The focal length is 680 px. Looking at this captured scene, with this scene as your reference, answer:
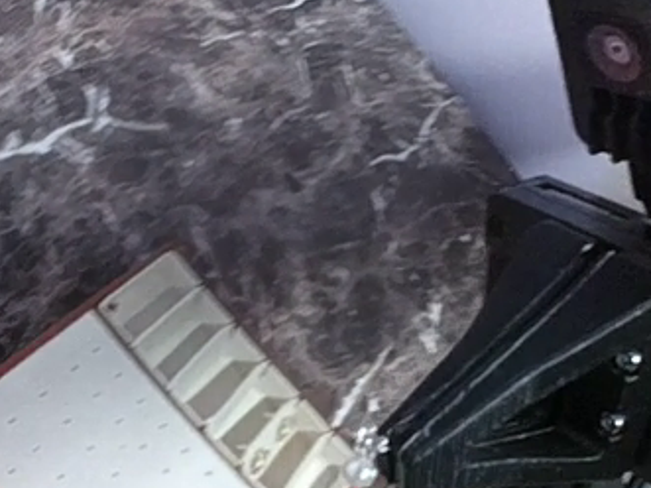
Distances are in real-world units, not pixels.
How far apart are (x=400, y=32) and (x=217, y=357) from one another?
0.45 m

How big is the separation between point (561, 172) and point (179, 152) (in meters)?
0.47

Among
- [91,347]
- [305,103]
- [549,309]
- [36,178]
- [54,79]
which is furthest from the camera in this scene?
[305,103]

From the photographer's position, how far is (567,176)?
28.03 inches

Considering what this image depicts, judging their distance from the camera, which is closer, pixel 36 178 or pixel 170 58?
pixel 36 178

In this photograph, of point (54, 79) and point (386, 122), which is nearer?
point (54, 79)

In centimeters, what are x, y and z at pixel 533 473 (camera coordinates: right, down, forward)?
(5.3, 6.0, 16.2)

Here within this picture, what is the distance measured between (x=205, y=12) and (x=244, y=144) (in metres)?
0.12

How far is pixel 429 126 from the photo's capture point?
23.60 inches

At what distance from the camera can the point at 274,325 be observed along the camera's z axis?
0.38m

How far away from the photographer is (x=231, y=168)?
0.42 meters

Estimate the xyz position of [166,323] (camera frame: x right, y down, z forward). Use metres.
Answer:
(-0.075, 0.038, 0.311)

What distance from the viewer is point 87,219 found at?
335mm

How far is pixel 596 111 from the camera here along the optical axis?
15.4 cm

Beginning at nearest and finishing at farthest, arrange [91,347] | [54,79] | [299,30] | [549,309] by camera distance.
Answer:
[549,309] → [91,347] → [54,79] → [299,30]

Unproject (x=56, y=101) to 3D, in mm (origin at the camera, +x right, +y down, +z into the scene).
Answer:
(-153, -79, 356)

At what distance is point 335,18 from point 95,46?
263 millimetres

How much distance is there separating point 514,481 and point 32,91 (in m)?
0.32

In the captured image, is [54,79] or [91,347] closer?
[91,347]

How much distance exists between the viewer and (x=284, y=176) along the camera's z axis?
44.7cm

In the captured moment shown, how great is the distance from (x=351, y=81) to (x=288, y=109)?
3.73 inches

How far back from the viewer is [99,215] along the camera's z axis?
1.122ft

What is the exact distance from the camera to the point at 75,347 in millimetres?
276
